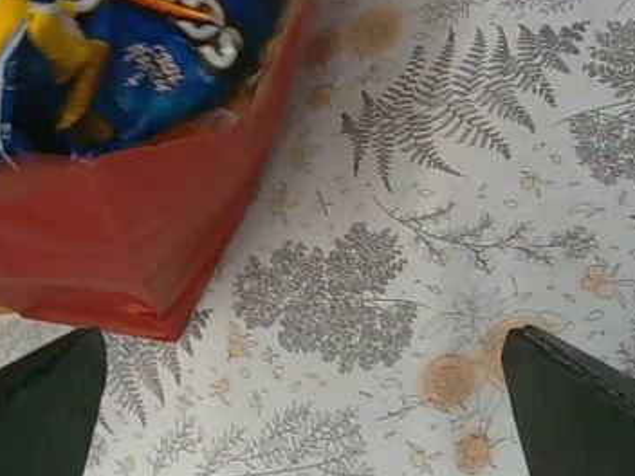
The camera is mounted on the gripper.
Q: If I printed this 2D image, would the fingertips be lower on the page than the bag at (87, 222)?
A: Yep
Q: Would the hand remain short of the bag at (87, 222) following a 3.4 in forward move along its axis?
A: Yep
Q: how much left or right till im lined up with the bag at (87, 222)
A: Left 9.7 cm
